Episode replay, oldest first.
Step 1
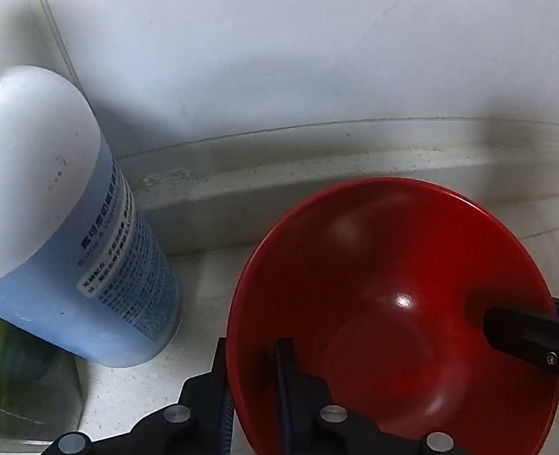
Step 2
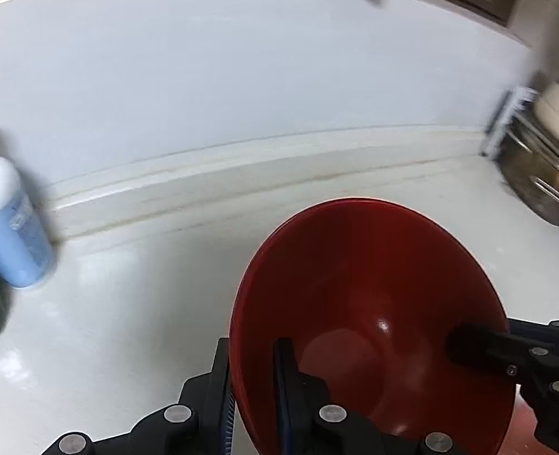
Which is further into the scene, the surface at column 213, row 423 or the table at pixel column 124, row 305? the table at pixel column 124, row 305
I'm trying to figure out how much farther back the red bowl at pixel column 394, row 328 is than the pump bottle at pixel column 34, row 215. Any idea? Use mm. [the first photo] 79 millimetres
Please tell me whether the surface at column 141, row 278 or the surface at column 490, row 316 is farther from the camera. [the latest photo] the surface at column 141, row 278
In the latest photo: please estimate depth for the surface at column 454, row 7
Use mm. 331 millimetres
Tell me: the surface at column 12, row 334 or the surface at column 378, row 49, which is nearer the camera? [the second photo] the surface at column 12, row 334
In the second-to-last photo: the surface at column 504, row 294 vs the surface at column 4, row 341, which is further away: the surface at column 504, row 294
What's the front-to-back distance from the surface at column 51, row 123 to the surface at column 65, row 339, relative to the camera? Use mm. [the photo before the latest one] 31 millimetres
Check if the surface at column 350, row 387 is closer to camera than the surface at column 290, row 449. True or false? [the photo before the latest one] false
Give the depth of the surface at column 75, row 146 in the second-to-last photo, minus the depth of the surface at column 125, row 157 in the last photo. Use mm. -214 millimetres
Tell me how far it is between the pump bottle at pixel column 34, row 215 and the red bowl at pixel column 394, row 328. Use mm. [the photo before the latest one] 137 millimetres
